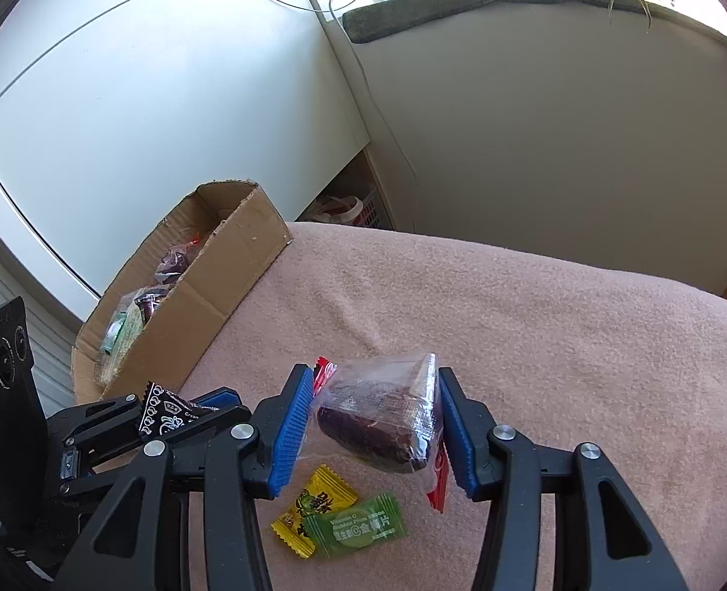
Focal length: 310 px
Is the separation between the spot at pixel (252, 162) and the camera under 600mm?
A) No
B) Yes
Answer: B)
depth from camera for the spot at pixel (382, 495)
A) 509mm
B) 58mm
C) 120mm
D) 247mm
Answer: C)
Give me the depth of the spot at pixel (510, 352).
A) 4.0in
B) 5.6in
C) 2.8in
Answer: B)
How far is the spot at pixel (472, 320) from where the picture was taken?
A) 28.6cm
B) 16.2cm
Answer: B)
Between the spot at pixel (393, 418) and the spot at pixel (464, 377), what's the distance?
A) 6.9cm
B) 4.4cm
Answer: A)
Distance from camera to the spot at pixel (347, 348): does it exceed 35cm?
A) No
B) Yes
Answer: A)
